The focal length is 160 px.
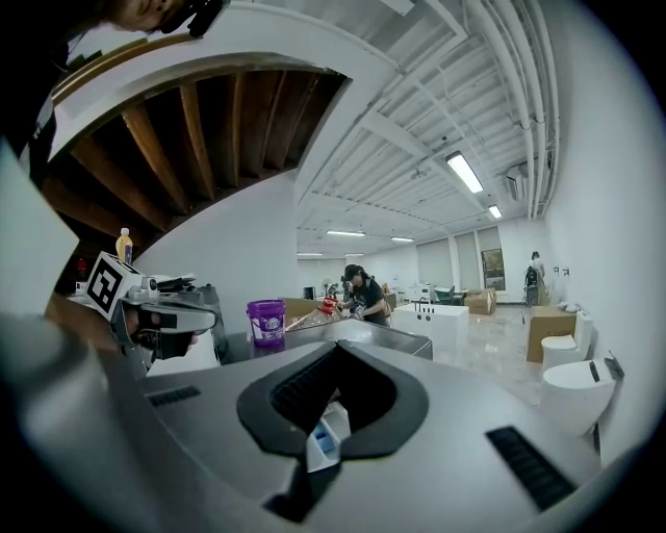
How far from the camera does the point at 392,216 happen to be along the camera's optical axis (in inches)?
145.44

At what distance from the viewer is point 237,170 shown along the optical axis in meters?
1.218

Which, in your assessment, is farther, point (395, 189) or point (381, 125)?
point (395, 189)

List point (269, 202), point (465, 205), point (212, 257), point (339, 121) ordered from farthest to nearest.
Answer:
point (465, 205)
point (269, 202)
point (212, 257)
point (339, 121)

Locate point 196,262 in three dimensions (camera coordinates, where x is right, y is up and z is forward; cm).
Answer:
(-136.0, 3.4, 124.3)

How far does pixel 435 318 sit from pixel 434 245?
130.12 inches

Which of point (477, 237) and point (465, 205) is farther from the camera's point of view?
point (477, 237)

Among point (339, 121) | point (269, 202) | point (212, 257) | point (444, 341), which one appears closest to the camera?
point (339, 121)

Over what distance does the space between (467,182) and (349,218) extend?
267.6 centimetres

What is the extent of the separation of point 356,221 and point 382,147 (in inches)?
100.24

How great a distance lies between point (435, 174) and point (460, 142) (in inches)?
40.22

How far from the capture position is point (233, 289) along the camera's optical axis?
1.423 metres

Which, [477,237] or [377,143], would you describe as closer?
[377,143]

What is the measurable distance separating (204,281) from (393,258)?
224.97 inches

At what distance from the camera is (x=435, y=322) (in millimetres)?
2606

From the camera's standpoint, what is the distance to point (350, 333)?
0.688 metres

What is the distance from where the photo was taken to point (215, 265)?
4.420ft

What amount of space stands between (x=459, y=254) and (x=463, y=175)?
3847mm

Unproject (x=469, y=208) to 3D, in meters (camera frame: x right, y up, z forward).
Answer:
(3.397, 1.462, 3.167)

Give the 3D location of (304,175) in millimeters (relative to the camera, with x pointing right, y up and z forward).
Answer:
(-388, 1122, 1772)

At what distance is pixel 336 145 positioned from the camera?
4.333ft

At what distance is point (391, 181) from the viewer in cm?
235.0

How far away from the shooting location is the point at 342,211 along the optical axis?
3.421m
